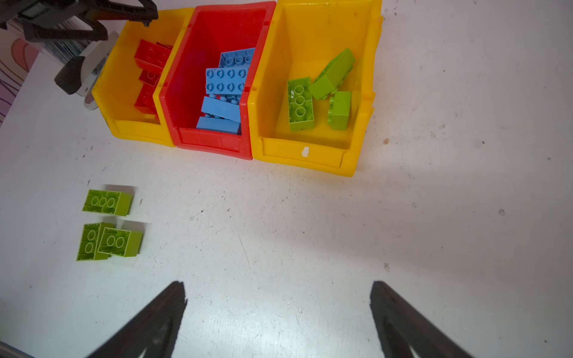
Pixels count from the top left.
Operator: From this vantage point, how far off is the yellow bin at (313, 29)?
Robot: I'd estimate 10.1 inches.
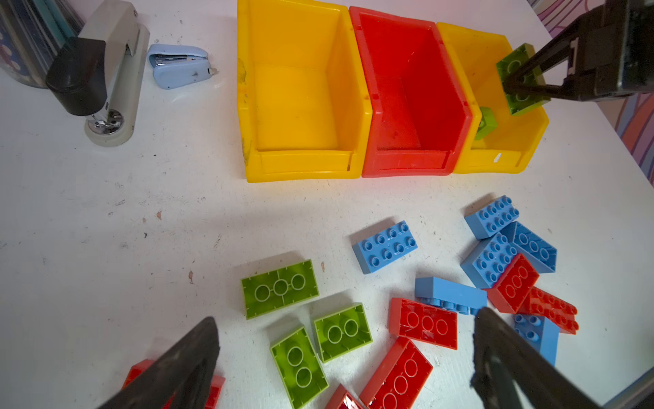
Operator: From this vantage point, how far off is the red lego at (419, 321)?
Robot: I'd estimate 8.8 inches.
